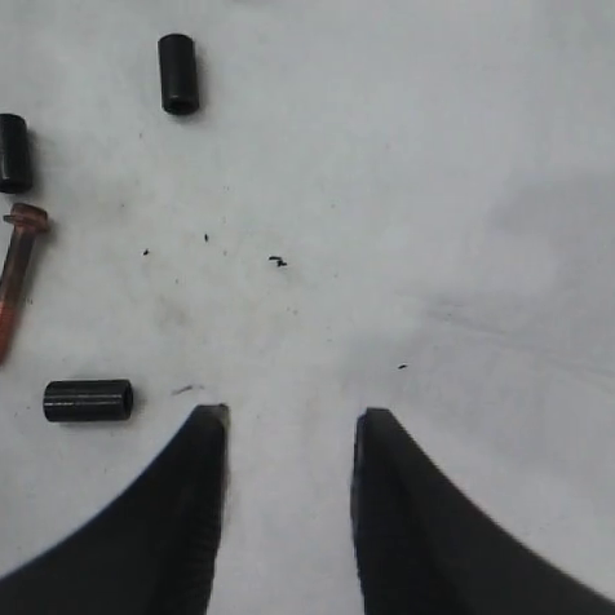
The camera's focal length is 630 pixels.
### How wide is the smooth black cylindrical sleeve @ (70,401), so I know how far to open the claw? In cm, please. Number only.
1.7

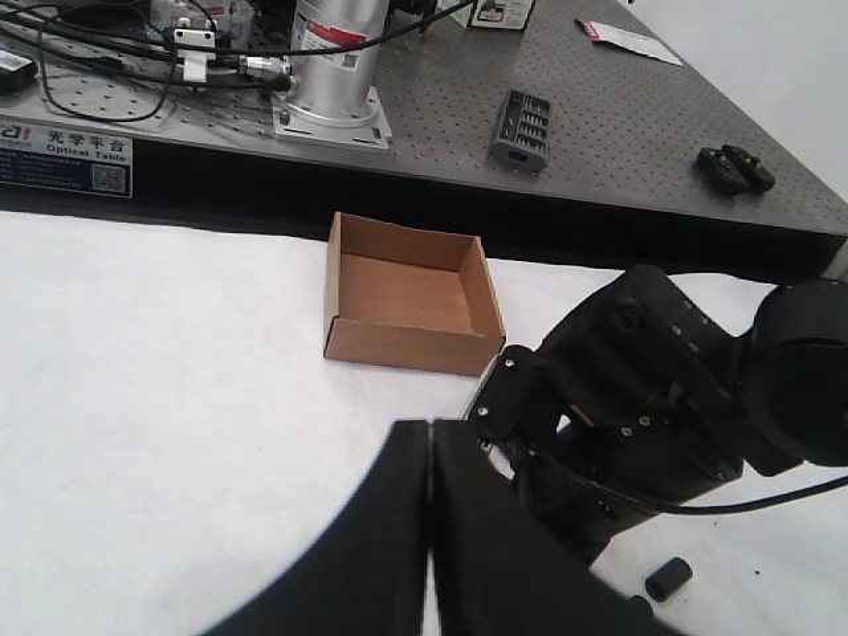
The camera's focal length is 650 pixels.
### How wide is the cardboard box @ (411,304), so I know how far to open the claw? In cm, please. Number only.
15.8

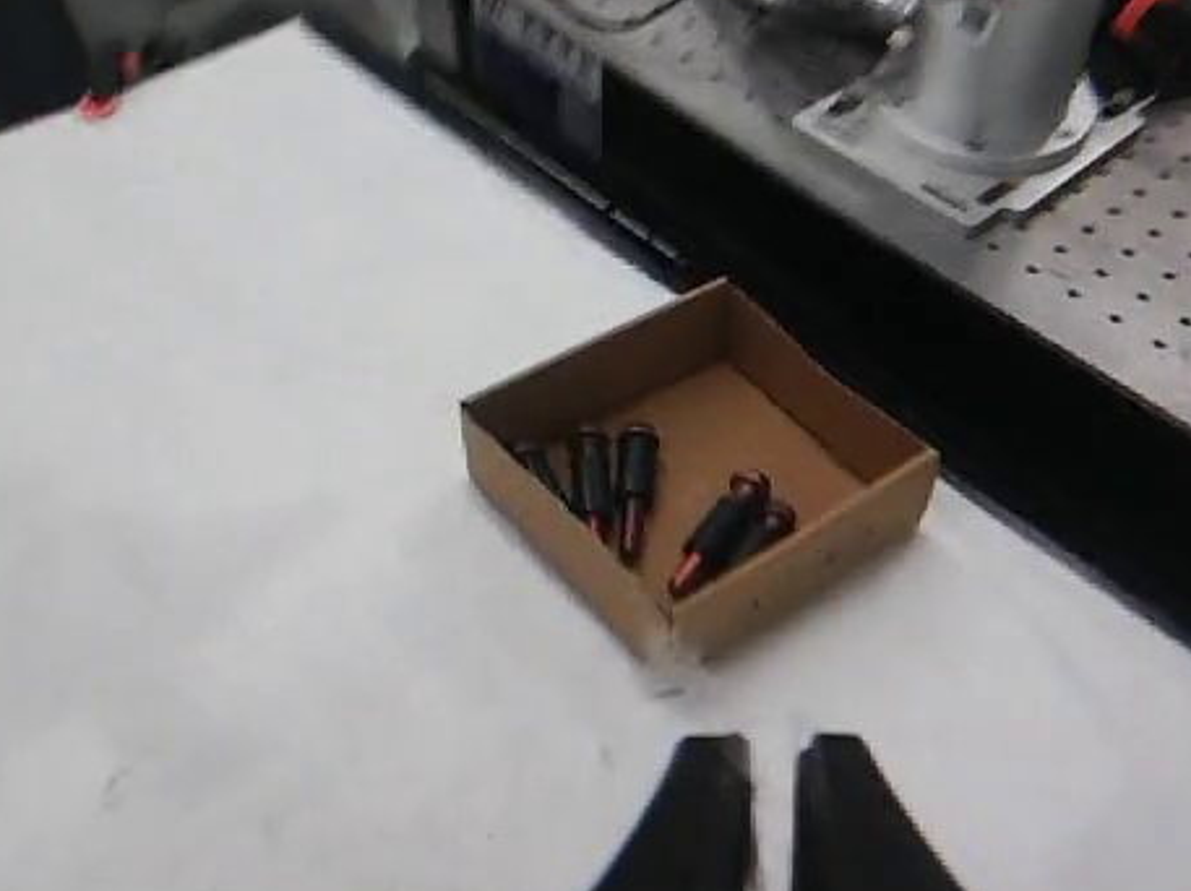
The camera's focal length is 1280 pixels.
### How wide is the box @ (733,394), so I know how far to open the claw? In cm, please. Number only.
15.5

